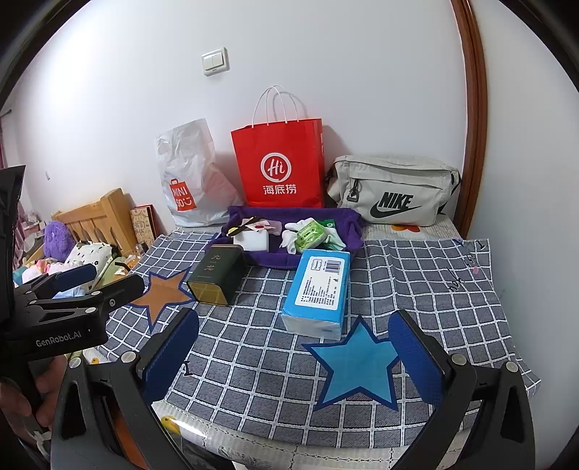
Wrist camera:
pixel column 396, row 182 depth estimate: 51.7 centimetres
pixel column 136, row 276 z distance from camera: 13.8 centimetres
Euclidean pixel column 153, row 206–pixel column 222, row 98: 60.2 centimetres
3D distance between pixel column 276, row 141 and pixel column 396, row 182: 32.5 centimetres
